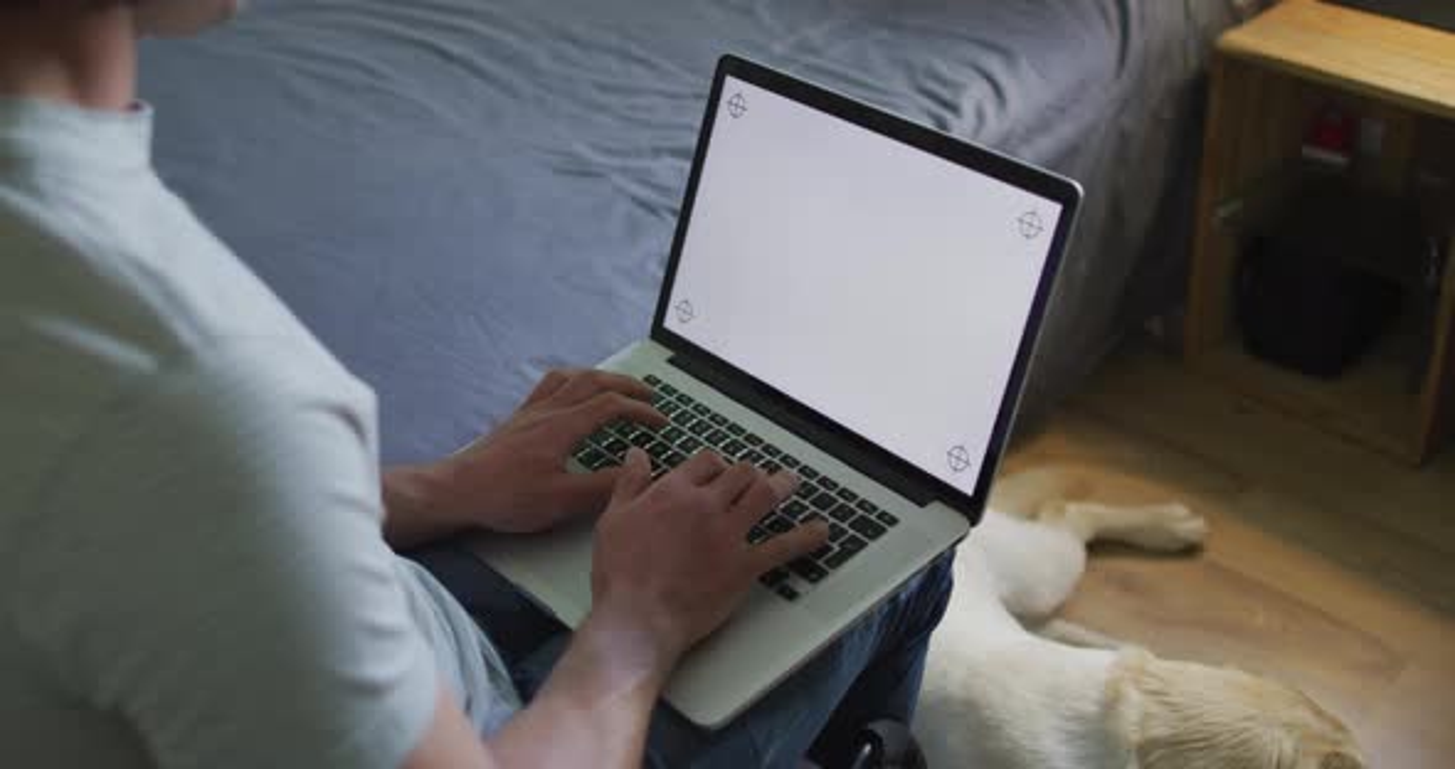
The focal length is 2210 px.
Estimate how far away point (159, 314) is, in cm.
110.3
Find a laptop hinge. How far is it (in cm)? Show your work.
Position in the image: (805, 427)
Opposite edges: (674, 353), (933, 499)
Size in the image = √((933 - 674)² + (499 - 353)²) = 297 px
True size ≈ 22.2 cm
Depth = focal length · true size / size in the image = 2210 · 22.2 / 297 = 165.2 cm
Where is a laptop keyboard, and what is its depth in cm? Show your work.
Position in the image: (763, 454)
Opposite edges: (610, 425), (866, 545)
Size in the image = √((866 - 610)² + (545 - 425)²) = 283 px
True size ≈ 20.8 cm
Depth = focal length · true size / size in the image = 2210 · 20.8 / 283 = 162.4 cm
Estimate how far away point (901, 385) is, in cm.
161.9
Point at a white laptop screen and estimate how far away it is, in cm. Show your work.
Position in the image: (861, 274)
Opposite edges: (709, 156), (1004, 388)
Size in the image = √((1004 - 709)² + (388 - 156)²) = 375 px
True size ≈ 28.0 cm
Depth = focal length · true size / size in the image = 2210 · 28.0 / 375 = 165.0 cm
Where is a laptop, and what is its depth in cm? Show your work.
Position in the image: (827, 358)
Opposite edges: (684, 713), (921, 126)
Size in the image = √((921 - 684)² + (713 - 126)²) = 633 px
True size ≈ 46.5 cm
Depth = focal length · true size / size in the image = 2210 · 46.5 / 633 = 162.3 cm
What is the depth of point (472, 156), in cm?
215.7
